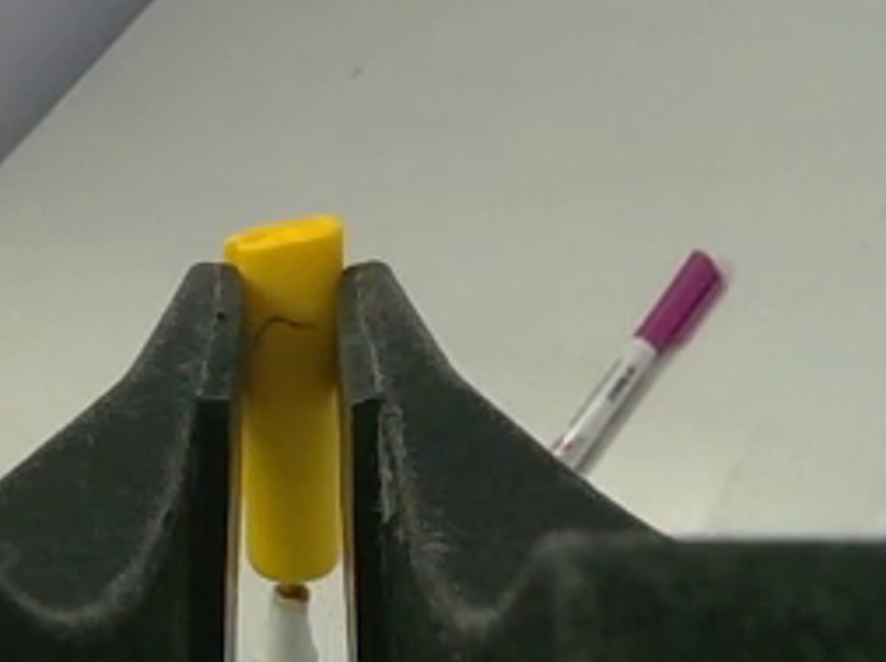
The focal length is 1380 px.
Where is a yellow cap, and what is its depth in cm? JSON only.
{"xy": [292, 260], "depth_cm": 14.2}
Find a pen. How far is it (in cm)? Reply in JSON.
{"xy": [705, 271], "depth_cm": 49.5}
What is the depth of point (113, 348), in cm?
65.9
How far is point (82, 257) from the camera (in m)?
0.733
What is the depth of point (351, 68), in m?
0.729
